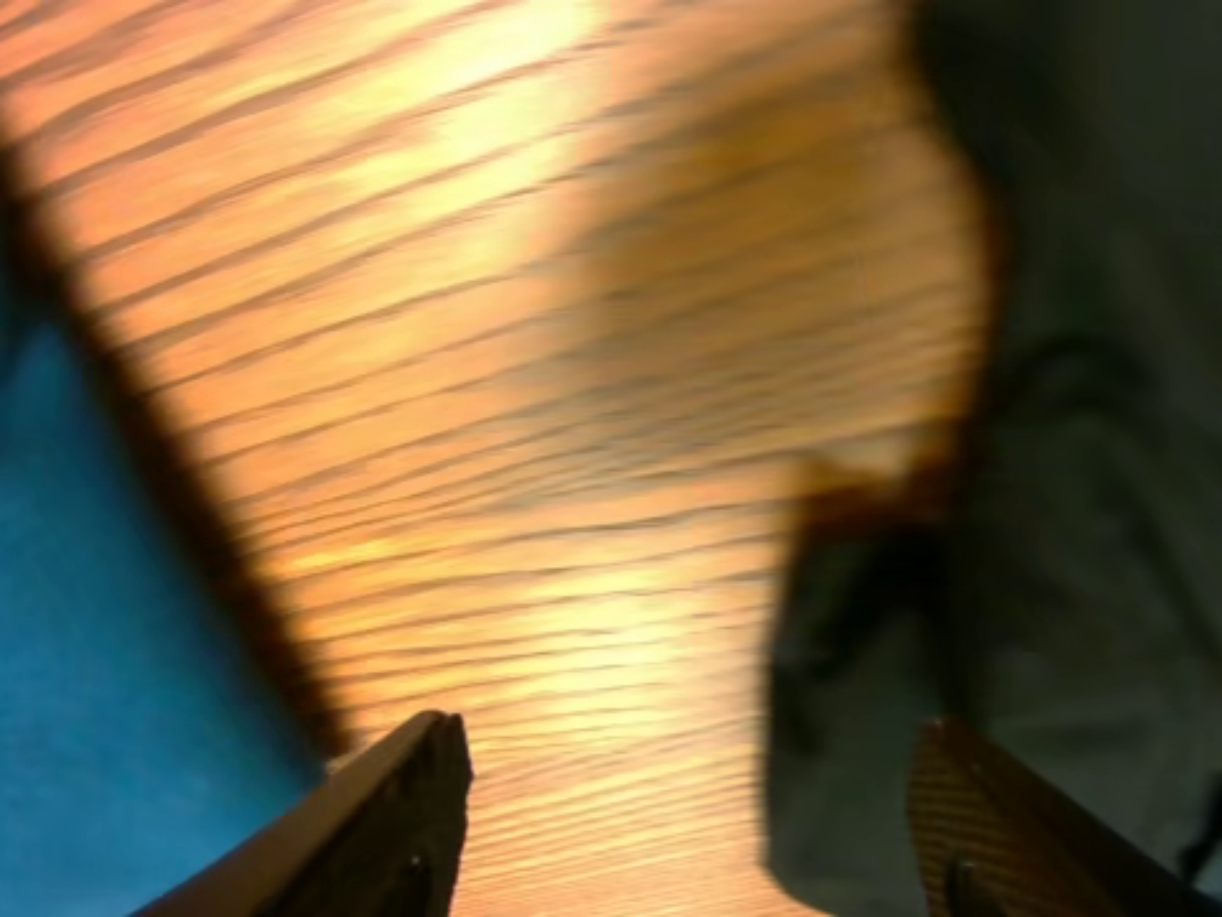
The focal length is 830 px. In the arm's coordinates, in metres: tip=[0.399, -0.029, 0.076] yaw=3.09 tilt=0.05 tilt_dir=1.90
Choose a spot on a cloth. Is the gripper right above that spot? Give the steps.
Cloth: at (1192, 136)
Spot straight below the gripper: (679, 441)
Offset right in the image ~ 0.085 m
Offset up in the image ~ 0.059 m
Image right, in the arm's axes = (cos(yaw), sin(yaw)) = (cos(3.09), sin(3.09)) = (-0.999, 0.052)
Image up, in the arm's axes = (-sin(yaw), cos(yaw)) = (-0.052, -0.999)
Move = offset right * image right + offset up * image up = 0.085 * (-0.999, 0.052) + 0.059 * (-0.052, -0.999) = (-0.088, -0.055) m
Goal = tip + move = (0.399, -0.029) + (-0.088, -0.055) = (0.311, -0.084) m
Distance to move = sqrt((-0.088)**2 + (-0.055)**2) = 0.104 m
Lined up (within 0.02 m)? 0.104 >= 0.02, so no
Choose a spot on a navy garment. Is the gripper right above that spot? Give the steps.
Navy garment: at (95, 750)
Spot straight below the gripper: (679, 441)
Offset right in the image ~ -0.111 m
Offset up in the image ~ -0.047 m
Image right, in the arm's axes = (cos(yaw), sin(yaw)) = (cos(3.09), sin(3.09)) = (-0.999, 0.052)
Image up, in the arm's axes = (-sin(yaw), cos(yaw)) = (-0.052, -0.999)
Move = offset right * image right + offset up * image up = -0.111 * (-0.999, 0.052) + (-0.047) * (-0.052, -0.999) = (0.113, 0.041) m
Goal = tip + move = (0.399, -0.029) + (0.113, 0.041) = (0.512, 0.012) m
Distance to move = sqrt(0.113**2 + 0.041**2) = 0.120 m
Lined up (within 0.02 m)? 0.120 >= 0.02, so no
